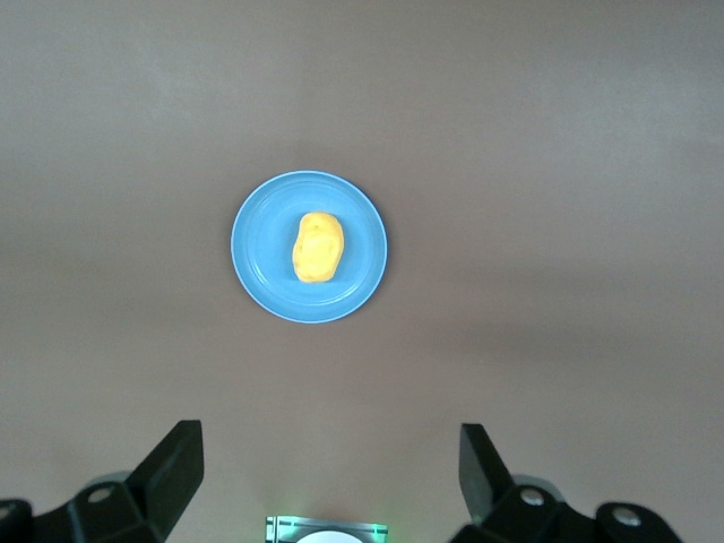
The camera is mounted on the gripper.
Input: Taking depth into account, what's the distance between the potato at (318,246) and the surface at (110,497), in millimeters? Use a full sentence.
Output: The straight-line distance between the potato at (318,246) and the surface at (110,497) is 438 mm.
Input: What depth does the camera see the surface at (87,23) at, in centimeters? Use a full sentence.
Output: The surface at (87,23) appears at a camera distance of 51.3 cm.
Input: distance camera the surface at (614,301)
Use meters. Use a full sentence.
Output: Measured from the camera, the surface at (614,301) is 0.595 m away.
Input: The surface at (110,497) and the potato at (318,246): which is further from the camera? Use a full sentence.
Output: When the surface at (110,497) and the potato at (318,246) are compared by camera distance, the farther is the potato at (318,246).
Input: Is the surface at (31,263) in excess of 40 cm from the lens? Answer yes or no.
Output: yes
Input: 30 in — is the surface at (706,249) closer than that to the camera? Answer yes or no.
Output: yes
